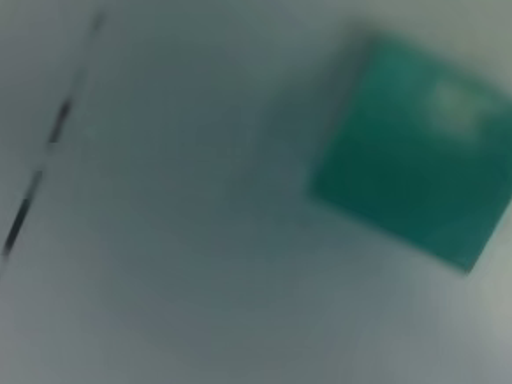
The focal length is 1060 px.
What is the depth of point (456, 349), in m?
0.275
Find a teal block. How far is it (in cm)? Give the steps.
Location: (431, 150)
Edge pixels: (390, 232), (468, 74)
Size in pixels = √((468 - 390)² + (232 - 74)²) = 176 px
Real size ≈ 4.1 cm
Distance from the camera = focal length · real size / size in pixels = 1060 · 4.1 / 176 = 24.7 cm
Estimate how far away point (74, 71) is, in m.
0.269
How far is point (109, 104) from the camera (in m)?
0.270
